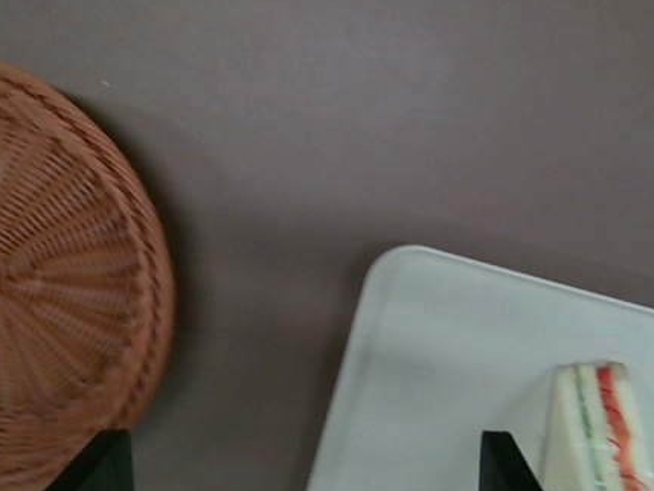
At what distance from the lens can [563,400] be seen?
413mm

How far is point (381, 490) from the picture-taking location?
1.455ft

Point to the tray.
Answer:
(444, 392)

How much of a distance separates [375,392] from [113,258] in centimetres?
20.9

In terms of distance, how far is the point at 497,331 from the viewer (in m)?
0.416

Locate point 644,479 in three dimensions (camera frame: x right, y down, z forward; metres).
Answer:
(0.206, 0.152, 0.372)

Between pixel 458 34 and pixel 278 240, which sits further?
pixel 278 240

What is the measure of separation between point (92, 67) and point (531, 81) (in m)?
0.296

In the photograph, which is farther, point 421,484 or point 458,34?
point 421,484

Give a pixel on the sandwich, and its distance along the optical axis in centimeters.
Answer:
[604,449], 38.5 centimeters

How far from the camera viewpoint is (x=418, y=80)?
0.394 m

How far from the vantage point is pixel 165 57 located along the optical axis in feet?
1.325

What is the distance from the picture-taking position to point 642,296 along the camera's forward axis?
0.405 meters

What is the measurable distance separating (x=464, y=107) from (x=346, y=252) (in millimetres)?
127

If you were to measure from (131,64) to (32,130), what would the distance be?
79 millimetres

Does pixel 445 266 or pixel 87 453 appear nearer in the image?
pixel 87 453

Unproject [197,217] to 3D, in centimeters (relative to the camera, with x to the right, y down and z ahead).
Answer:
(-9.1, -2.0, 42.0)

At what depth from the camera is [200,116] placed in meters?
0.409

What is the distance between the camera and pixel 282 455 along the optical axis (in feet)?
1.466
